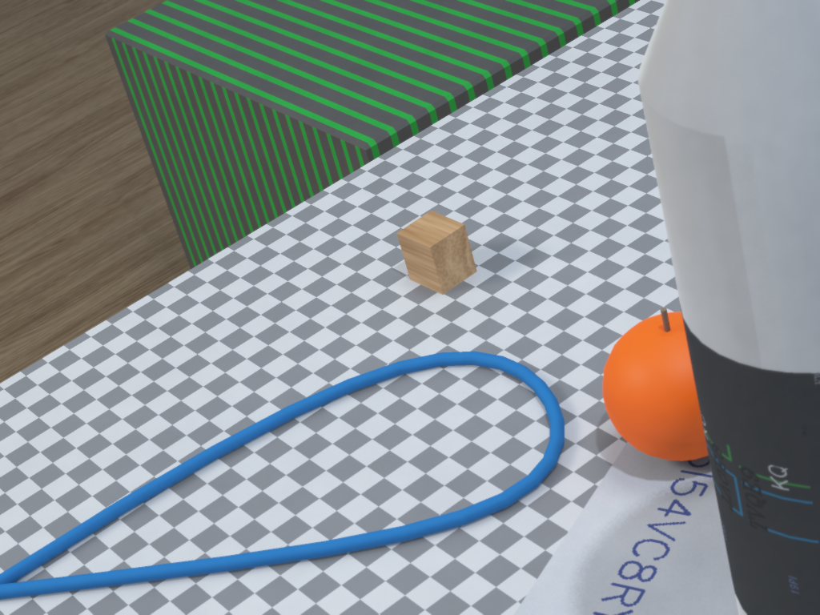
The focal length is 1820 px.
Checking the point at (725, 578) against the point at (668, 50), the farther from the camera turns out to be the point at (725, 578).
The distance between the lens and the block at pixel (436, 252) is 86.2 cm.
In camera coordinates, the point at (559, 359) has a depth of 80.8 cm.
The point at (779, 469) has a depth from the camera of 53.7 cm.
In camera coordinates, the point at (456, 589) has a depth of 70.2 cm.
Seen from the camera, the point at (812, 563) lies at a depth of 55.3 cm.
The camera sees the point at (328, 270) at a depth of 91.7 cm.
